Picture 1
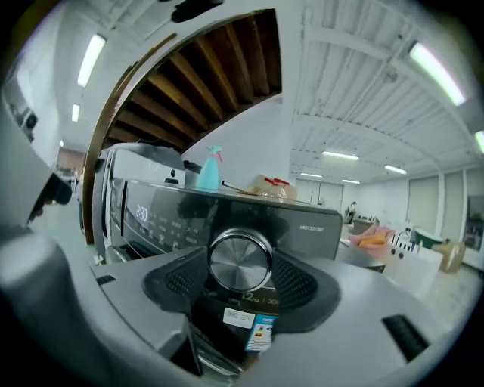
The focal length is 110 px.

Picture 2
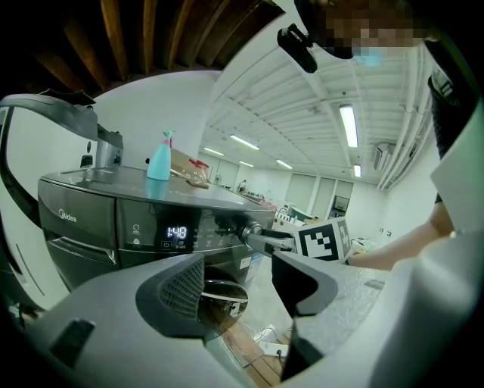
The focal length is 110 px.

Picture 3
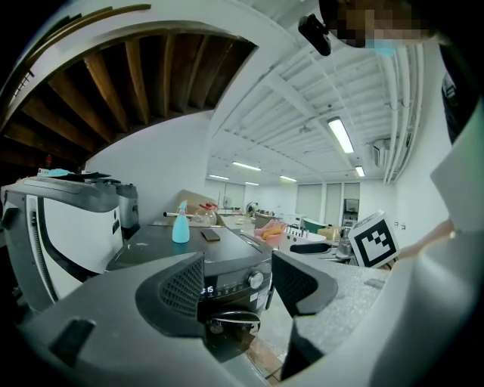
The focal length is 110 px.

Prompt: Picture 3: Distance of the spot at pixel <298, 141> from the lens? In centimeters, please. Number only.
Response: 262

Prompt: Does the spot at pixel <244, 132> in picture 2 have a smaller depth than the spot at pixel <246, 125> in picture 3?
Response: nope

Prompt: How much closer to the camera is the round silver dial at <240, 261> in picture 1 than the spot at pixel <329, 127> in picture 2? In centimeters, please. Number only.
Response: 192

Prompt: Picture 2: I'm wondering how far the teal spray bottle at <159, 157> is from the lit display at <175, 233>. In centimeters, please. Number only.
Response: 31

